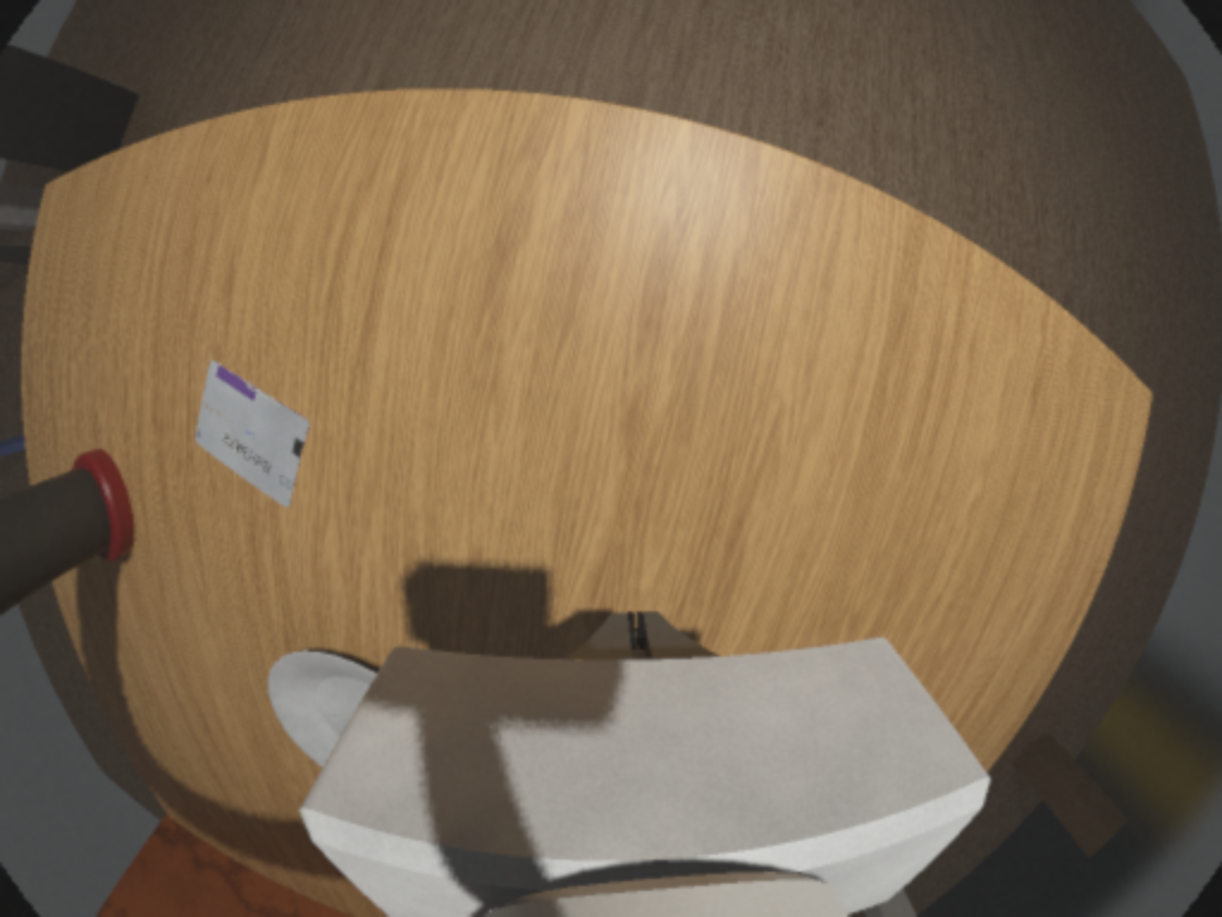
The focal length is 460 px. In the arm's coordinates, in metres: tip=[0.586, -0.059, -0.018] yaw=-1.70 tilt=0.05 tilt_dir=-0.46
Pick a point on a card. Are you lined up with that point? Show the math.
Card: pixel (251, 433)
Where the gripper would land: (626, 549)
Gap right in the image: about -0.206 m
Gap up in the image: about 0.059 m
Image right, in the arm's axes = (cos(yaw), sin(yaw)) = (cos(-1.70), sin(-1.70)) = (-0.129, -0.992)
Image up, in the arm's axes = (-sin(yaw), cos(yaw)) = (0.992, -0.129)
Move = gap right * image right + gap up * image up = -0.206 * (-0.129, -0.992) + 0.059 * (0.992, -0.129) = (0.085, 0.197) m
New position = tip + move = (0.586, -0.059) + (0.085, 0.197) = (0.671, 0.138) m
Distance to move = sqrt(0.085^2 + 0.197^2) = 0.215 m
Lined up (within 0.02 m)? 0.215 >= 0.02, so no
